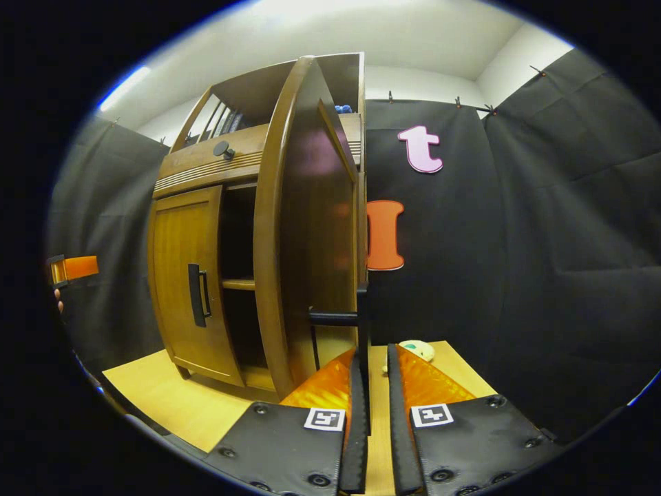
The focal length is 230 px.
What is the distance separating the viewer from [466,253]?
322 millimetres

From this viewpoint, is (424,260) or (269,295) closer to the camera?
(269,295)

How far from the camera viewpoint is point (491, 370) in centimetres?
29.5

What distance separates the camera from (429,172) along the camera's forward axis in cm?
33.2

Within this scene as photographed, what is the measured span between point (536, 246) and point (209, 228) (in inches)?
17.93

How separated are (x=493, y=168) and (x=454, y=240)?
20.0 centimetres

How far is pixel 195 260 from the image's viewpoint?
0.158m

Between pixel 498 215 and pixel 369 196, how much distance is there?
0.247 metres

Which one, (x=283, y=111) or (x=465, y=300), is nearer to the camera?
(x=283, y=111)

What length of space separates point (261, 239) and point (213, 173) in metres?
0.122

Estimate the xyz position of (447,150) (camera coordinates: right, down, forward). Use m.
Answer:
(0.210, -0.211, 0.333)

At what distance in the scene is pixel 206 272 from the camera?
0.509 ft

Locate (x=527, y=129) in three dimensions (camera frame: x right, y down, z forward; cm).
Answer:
(35.9, -26.9, 23.4)

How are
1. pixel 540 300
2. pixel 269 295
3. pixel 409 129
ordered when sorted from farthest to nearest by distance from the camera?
pixel 409 129 > pixel 540 300 > pixel 269 295

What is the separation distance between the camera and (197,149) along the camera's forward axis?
0.166 meters

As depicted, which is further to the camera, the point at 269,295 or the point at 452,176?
the point at 452,176

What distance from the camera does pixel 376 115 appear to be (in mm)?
343

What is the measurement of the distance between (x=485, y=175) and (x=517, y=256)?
0.187 meters

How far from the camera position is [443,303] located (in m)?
0.324

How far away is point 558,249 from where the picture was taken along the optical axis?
21.1 cm

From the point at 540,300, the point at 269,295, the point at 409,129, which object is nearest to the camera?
the point at 269,295

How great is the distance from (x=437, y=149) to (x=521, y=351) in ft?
1.525

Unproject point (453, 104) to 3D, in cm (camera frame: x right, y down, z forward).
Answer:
(25.3, -37.3, 33.8)
